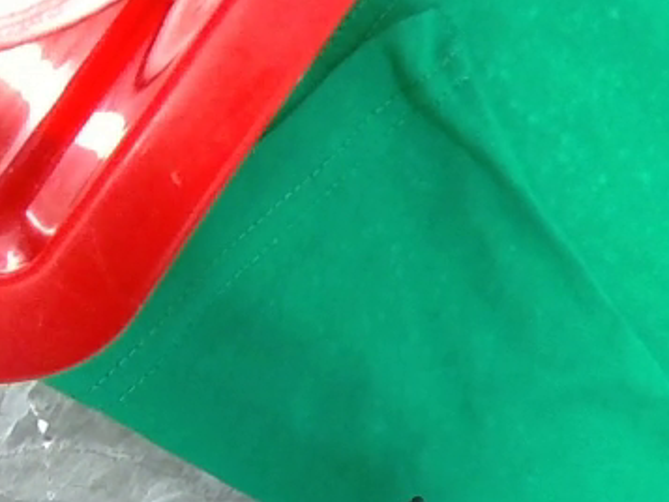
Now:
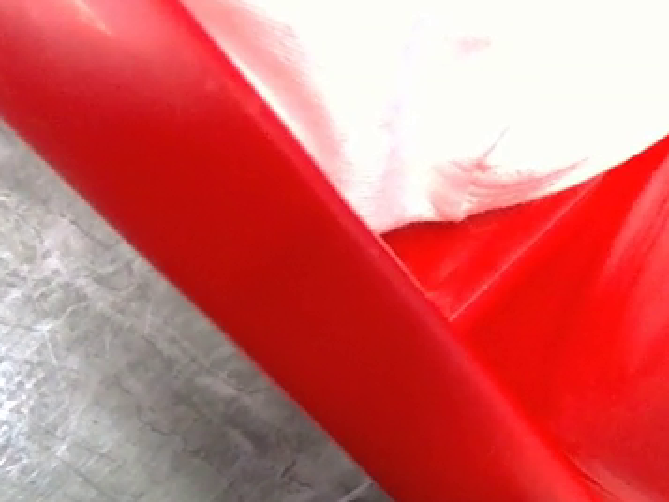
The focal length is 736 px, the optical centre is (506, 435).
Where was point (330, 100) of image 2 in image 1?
out of view
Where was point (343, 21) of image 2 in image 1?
out of view
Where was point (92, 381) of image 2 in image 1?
out of view
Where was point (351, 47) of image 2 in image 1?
out of view
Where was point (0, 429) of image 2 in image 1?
out of view
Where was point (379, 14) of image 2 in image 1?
out of view
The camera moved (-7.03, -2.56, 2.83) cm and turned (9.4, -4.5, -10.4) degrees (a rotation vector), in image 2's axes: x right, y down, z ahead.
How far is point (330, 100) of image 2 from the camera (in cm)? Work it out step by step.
Match in image 1: out of view, so can't triangulate
Estimated depth ≈ 9.6 cm
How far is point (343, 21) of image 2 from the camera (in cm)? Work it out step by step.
Match in image 1: out of view, so can't triangulate
Estimated depth ≈ 9.1 cm
